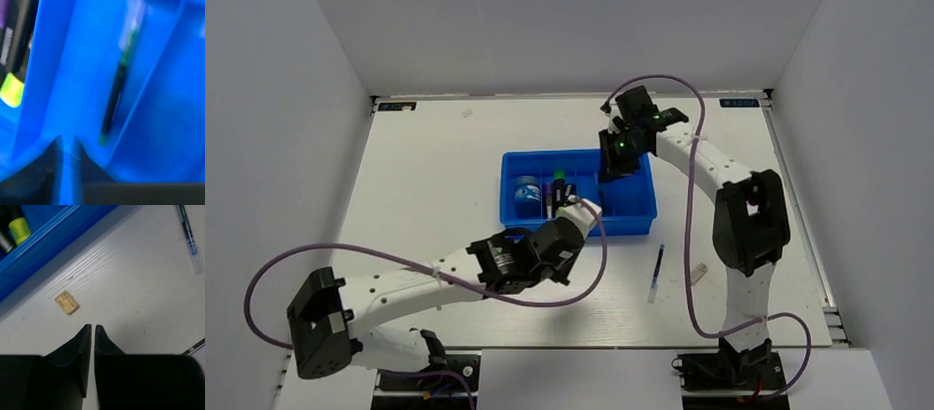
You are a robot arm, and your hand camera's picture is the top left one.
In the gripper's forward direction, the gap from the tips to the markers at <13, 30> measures 0.108 meters.
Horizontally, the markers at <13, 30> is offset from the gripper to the left.
